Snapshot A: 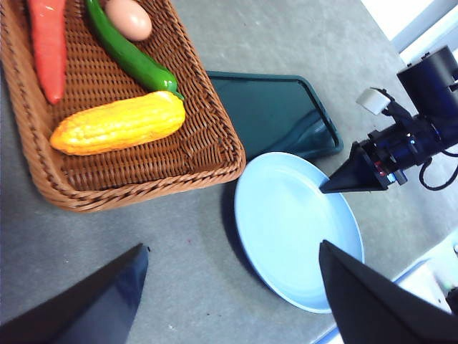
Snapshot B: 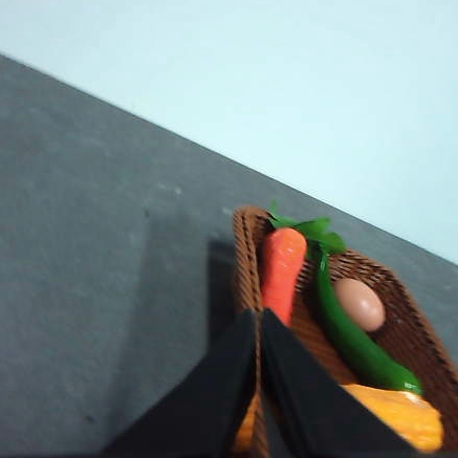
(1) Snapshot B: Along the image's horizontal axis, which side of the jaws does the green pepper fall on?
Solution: right
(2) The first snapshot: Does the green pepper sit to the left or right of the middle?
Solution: left
